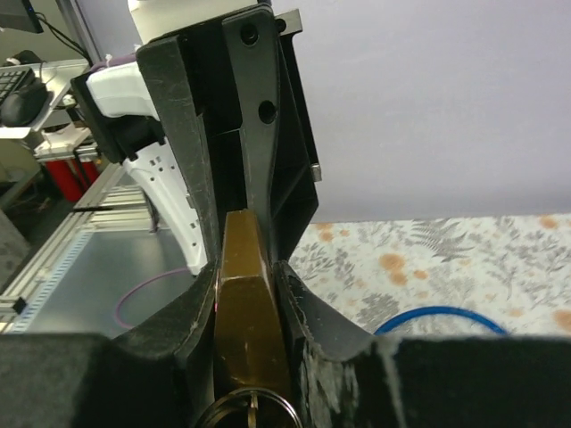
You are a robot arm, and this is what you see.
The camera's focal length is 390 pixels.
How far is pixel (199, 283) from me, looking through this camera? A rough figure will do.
roughly 11 centimetres

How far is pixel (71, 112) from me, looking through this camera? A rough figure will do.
roughly 74 centimetres

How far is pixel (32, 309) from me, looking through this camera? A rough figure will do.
roughly 74 centimetres

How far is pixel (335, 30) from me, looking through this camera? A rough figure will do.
roughly 65 centimetres

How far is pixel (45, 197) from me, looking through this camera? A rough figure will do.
roughly 279 centimetres

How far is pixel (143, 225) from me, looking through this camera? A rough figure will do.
roughly 92 centimetres

